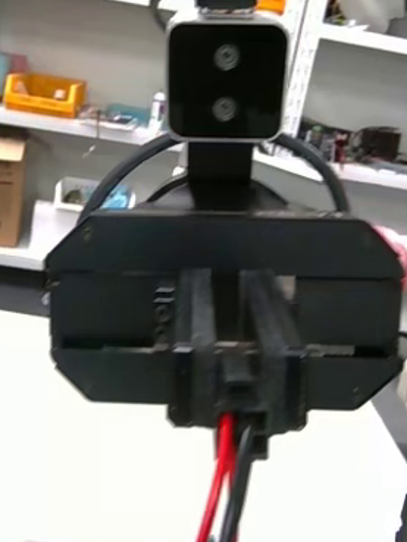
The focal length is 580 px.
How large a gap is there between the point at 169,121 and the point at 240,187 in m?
0.042

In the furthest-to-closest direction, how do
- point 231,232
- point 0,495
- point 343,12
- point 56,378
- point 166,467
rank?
point 343,12
point 56,378
point 166,467
point 0,495
point 231,232

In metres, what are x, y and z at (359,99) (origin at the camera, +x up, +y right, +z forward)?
(0.810, 0.729, 2.697)

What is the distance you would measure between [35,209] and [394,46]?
157.5 cm

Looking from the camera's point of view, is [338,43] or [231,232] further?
[338,43]

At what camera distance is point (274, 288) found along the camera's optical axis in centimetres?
16.0

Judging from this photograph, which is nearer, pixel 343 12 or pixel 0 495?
pixel 0 495

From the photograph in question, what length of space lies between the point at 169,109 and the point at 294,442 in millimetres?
664

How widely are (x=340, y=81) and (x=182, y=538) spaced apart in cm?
245.2

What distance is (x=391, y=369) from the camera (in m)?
0.189

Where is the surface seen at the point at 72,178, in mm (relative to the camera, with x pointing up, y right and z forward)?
(403, -567, 2449)

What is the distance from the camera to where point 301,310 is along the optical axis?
190 mm

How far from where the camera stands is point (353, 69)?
2.636 metres

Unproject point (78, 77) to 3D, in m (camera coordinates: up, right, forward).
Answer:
(0.854, -0.548, 2.448)

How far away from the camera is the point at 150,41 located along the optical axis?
2389 mm

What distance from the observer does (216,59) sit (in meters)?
0.191

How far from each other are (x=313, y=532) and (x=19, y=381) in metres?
0.409

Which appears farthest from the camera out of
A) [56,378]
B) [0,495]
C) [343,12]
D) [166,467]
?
[343,12]

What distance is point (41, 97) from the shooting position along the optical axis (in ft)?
7.733

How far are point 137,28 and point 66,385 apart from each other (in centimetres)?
198.2

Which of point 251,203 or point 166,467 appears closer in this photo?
point 251,203

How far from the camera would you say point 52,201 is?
8.008ft

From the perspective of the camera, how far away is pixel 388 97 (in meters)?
2.698
